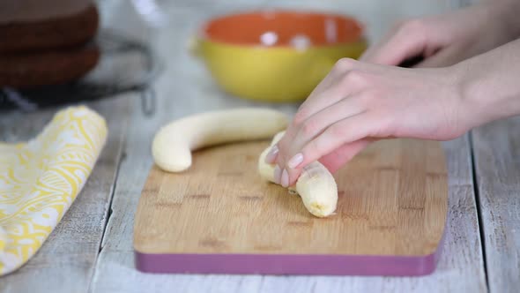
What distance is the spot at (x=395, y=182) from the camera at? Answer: The scene depth at the spot at (x=395, y=182) is 87.8 cm.
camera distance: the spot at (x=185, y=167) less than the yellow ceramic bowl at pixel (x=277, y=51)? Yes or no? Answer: yes
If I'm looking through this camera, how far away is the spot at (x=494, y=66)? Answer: The spot at (x=494, y=66) is at a depth of 81.9 cm.
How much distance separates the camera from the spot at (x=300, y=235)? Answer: Looking through the camera, the spot at (x=300, y=235) is about 79.3 cm away.
